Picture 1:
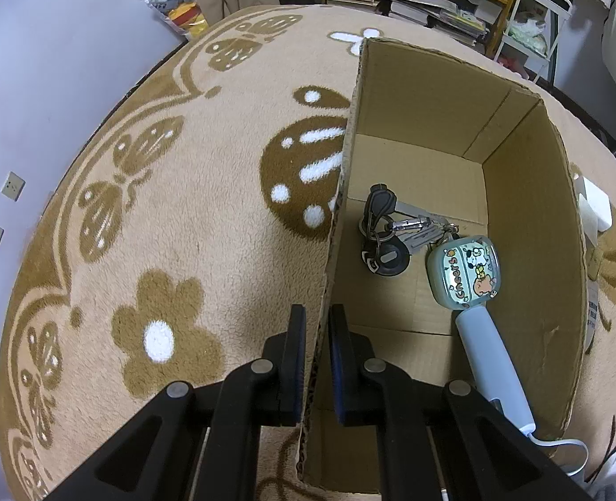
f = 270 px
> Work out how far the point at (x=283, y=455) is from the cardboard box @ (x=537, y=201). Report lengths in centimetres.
26.8 cm
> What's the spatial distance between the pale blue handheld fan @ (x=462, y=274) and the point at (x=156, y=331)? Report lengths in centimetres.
24.5 cm
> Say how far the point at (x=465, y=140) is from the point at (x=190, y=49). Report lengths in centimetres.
44.0 cm
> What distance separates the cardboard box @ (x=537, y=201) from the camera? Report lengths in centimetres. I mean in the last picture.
14.0 cm
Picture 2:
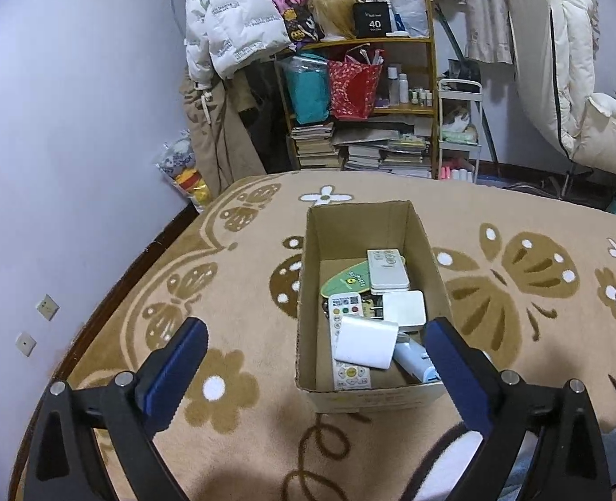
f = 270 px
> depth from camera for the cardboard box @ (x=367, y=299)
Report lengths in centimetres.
34.1 cm
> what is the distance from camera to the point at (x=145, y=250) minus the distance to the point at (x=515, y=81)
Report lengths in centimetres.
40.6 cm
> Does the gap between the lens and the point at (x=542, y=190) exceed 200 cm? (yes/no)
no
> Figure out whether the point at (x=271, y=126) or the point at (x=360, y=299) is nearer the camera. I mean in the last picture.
the point at (x=360, y=299)
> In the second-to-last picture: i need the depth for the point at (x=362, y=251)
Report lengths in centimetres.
20.6 cm
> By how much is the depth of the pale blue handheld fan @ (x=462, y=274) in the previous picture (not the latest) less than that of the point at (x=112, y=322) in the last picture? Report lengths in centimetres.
25.1 cm
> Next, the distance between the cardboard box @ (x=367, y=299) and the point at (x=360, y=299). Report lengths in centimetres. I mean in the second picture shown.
1.0 cm
